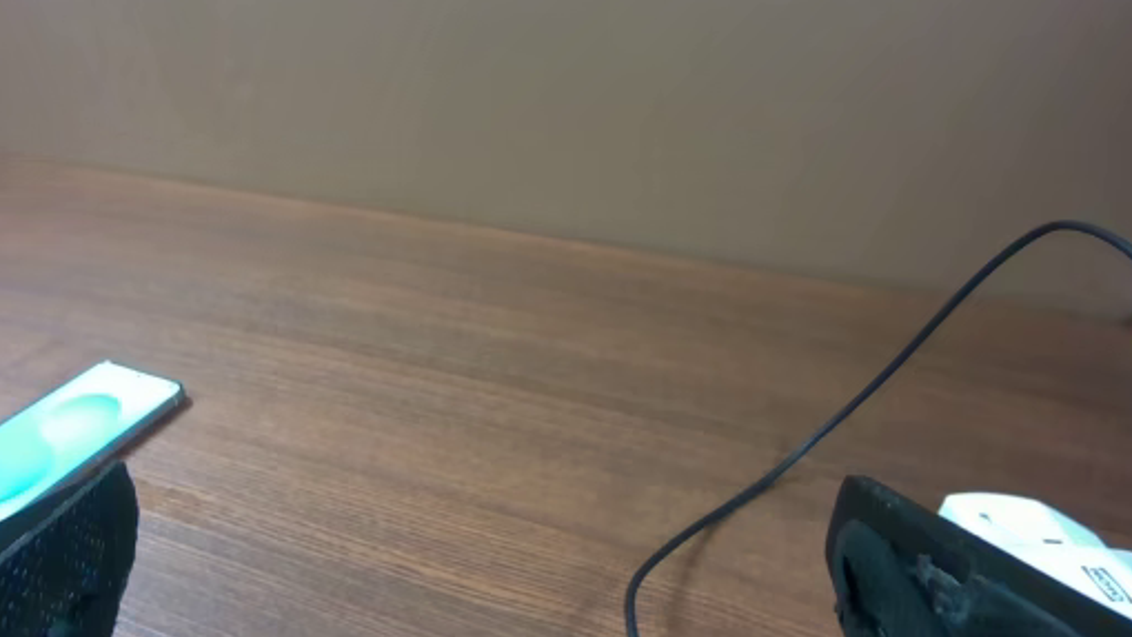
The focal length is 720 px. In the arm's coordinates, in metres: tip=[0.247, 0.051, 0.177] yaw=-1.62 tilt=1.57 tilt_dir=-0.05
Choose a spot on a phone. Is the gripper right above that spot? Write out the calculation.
Phone: pixel (49, 445)
Spot straight below the gripper: below the image
Gap right in the image ≈ -0.216 m
Gap up in the image ≈ 0.217 m
Image right, in the arm's axes = (cos(yaw), sin(yaw)) = (cos(-1.62), sin(-1.62)) = (-0.049, -0.999)
Image up, in the arm's axes = (-sin(yaw), cos(yaw)) = (0.999, -0.049)
Move = gap right × image right + gap up × image up = -0.216 × (-0.049, -0.999) + 0.217 × (0.999, -0.049) = (0.227, 0.205) m
New position = tip + move = (0.247, 0.051) + (0.227, 0.205) = (0.474, 0.256) m
Distance to move = √(0.227² + 0.205²) = 0.306 m
Lined up (within 0.02 m)? 0.306 ≥ 0.02, so no
